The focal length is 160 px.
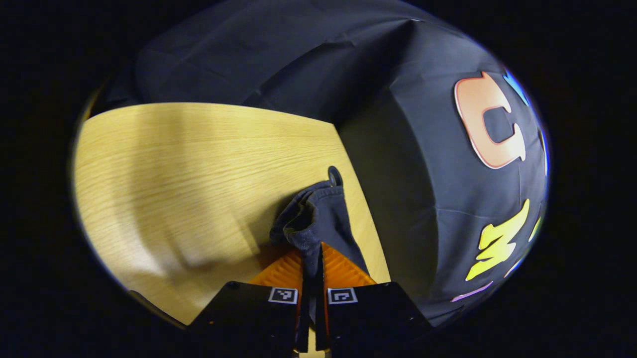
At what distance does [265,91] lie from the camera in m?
0.38

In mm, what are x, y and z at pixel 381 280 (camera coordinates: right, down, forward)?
(187, 326, 359)

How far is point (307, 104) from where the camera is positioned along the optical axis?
0.41 m

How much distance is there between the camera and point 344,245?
0.21 m

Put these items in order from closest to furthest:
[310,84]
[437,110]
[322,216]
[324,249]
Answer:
[324,249] → [322,216] → [437,110] → [310,84]

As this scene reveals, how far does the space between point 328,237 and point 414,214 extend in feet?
0.93

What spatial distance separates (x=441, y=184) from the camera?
29.2cm

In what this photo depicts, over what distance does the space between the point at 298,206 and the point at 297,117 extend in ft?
0.63

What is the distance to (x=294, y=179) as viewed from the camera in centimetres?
19.5

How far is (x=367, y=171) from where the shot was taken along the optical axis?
1.319ft

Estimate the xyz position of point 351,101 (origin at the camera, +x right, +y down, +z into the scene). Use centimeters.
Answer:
(8.8, -24.2, 35.9)

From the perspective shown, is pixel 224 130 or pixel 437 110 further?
pixel 437 110

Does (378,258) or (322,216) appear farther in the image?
(378,258)

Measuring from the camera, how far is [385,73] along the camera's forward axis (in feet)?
0.89

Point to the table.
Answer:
(174, 164)

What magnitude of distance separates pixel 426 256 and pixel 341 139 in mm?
476

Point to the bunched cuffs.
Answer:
(311, 219)

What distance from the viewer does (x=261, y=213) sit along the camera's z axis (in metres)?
0.14

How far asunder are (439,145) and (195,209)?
422 millimetres
